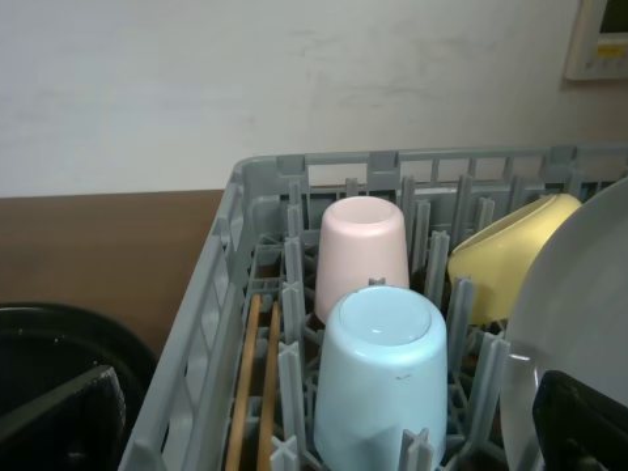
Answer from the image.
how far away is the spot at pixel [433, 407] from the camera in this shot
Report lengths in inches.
About 8.0 in.
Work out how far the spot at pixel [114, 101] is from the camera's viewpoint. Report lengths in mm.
About 565 mm.
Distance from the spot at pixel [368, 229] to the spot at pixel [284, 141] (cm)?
About 34.0 cm.
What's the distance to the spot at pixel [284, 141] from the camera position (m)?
About 0.593 m.
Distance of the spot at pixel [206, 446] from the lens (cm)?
About 22.5 cm.
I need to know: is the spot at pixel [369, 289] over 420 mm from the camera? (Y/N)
N.
